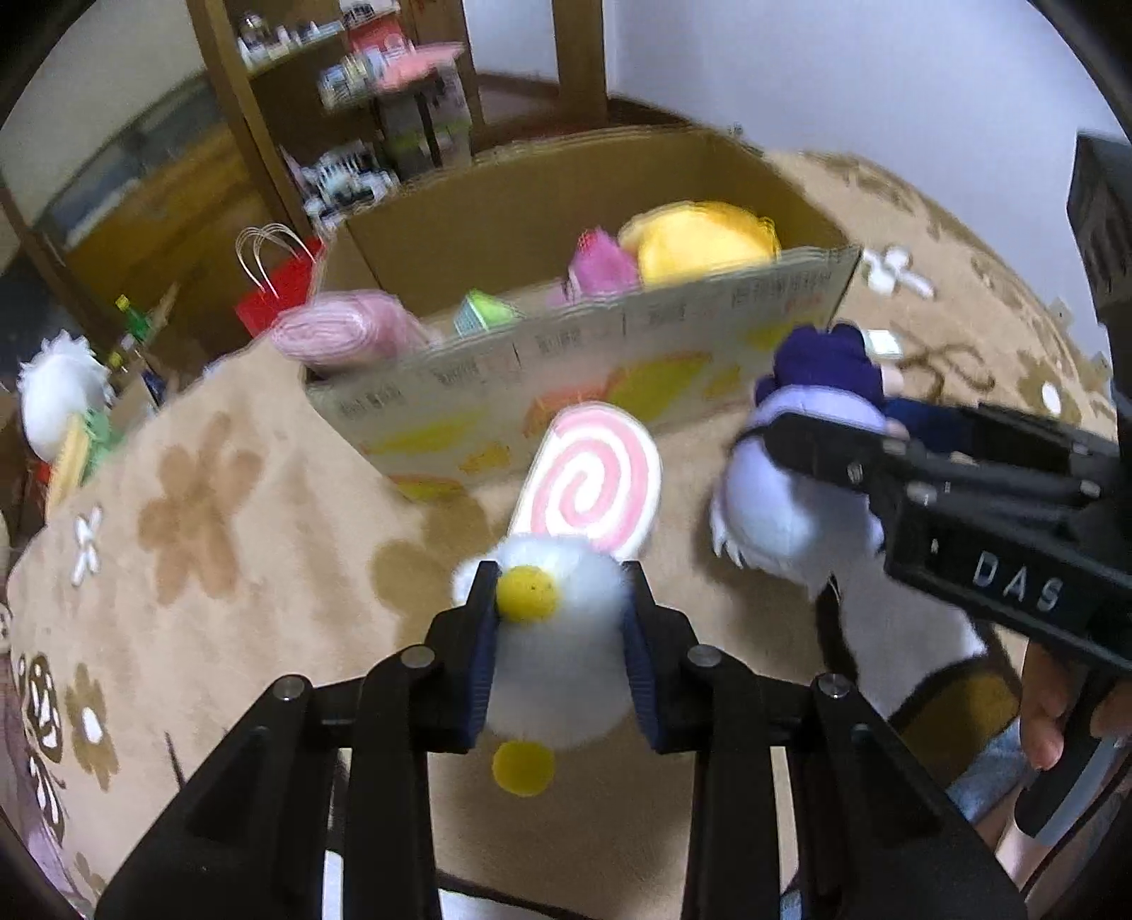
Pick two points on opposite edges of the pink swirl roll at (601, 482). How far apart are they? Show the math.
True span ≈ 5.3 cm
Endpoints: (534, 461), (658, 500)
Span in pixels = √((658 − 534)² + (500 − 461)²) = 130 px
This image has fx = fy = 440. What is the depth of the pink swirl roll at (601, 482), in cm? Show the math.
Depth = focal length × true span ÷ span in pixels = 440 × 5.3 ÷ 130 = 17.9 cm
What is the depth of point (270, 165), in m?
0.724
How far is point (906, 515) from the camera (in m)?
0.064
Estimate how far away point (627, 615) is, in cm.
10.3
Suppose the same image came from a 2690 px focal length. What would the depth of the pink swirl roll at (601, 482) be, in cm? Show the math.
Depth = focal length × true span ÷ span in pixels = 2690 × 5.3 ÷ 130 = 109.7 cm
